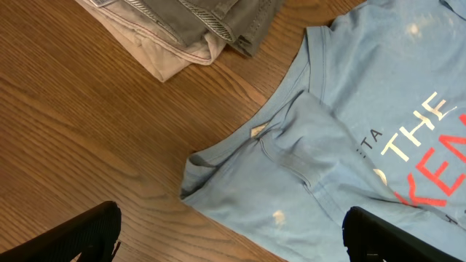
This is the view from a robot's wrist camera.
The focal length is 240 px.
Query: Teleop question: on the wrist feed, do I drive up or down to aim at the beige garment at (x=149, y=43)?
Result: up
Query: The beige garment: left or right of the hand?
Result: left
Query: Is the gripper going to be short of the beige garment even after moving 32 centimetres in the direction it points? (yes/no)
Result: no
